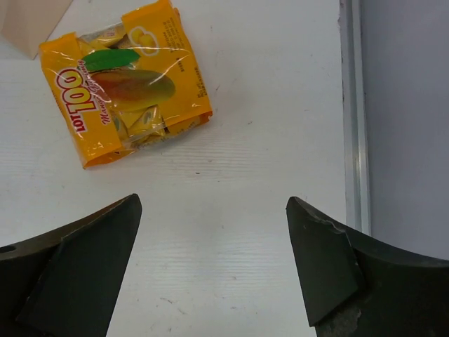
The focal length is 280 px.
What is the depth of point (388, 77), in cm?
34.5
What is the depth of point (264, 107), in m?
0.352
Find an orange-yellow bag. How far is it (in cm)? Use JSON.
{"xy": [125, 81], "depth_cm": 28.1}
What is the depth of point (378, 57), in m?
0.361
